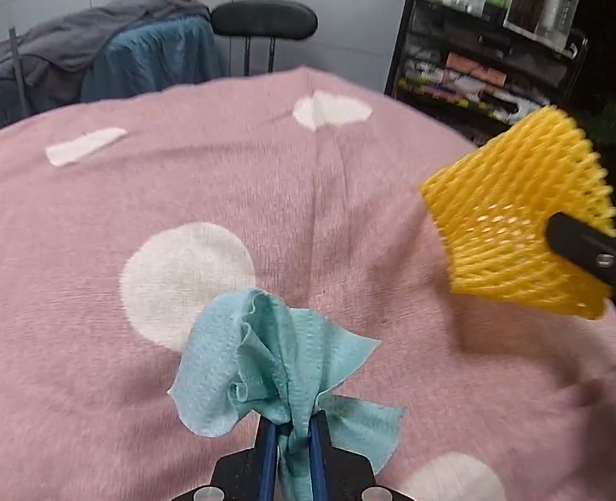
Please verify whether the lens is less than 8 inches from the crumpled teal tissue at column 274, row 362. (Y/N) Y
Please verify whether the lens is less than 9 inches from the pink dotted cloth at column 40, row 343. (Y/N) Y
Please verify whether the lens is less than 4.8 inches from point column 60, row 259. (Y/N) N
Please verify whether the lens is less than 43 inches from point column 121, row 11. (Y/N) Y
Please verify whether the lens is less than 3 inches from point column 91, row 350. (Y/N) N
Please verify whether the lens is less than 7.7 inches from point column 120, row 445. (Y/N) Y
